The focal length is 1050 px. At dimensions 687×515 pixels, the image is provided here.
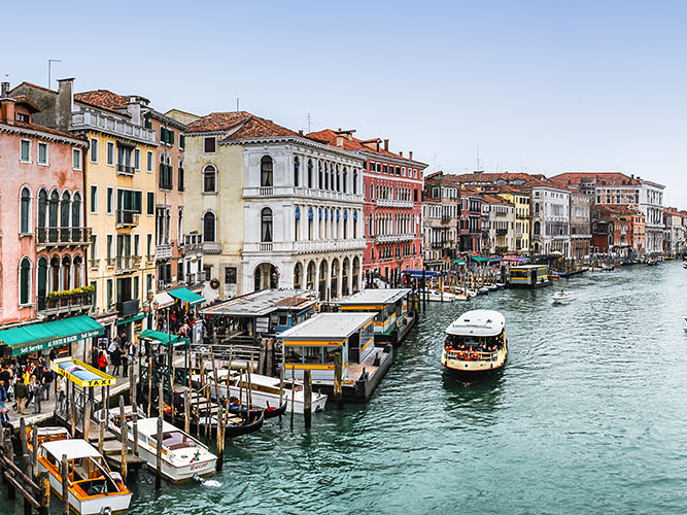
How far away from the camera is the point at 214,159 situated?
173 ft

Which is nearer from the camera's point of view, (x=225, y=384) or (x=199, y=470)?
(x=199, y=470)

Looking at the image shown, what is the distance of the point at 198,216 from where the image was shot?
5303cm

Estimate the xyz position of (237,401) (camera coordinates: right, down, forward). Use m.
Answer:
(-2.76, 3.83, 28.89)

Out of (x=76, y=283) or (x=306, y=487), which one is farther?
(x=76, y=283)

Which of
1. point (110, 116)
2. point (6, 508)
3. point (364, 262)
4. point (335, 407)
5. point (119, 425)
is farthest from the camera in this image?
point (364, 262)

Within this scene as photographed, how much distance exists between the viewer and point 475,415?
99.2 feet

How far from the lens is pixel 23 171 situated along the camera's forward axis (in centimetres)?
3158

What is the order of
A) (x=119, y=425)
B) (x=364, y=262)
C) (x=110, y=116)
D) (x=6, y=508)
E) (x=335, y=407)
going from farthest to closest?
(x=364, y=262), (x=110, y=116), (x=335, y=407), (x=119, y=425), (x=6, y=508)

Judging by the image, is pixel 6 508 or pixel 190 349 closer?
pixel 6 508

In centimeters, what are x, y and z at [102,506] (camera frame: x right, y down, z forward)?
(-448, 471, 2092)

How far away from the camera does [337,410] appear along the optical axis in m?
30.6

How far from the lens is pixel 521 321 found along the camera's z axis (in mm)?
55758

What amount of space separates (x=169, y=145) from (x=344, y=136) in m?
23.9

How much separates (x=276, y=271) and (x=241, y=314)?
13526 millimetres

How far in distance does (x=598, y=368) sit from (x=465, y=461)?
15.4 m

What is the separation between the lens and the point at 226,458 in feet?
83.2

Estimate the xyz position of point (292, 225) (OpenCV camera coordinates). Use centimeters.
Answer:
(-238, -156, 5164)

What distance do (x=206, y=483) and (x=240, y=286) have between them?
29.0 metres

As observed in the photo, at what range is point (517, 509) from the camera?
2135cm

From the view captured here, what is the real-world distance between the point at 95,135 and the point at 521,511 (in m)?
20.5

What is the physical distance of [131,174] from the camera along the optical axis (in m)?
38.2

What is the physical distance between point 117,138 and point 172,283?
330 inches
